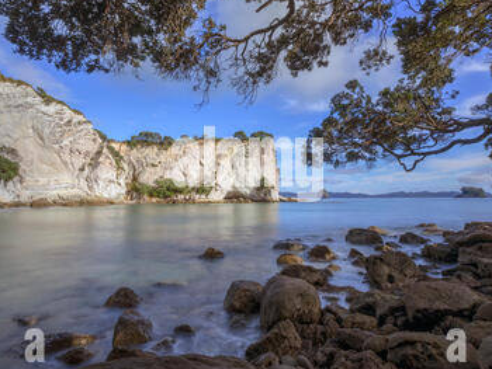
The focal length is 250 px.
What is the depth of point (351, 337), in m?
2.371
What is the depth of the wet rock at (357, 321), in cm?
274.6
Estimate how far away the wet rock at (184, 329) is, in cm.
305.1
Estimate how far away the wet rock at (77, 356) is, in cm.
245.5
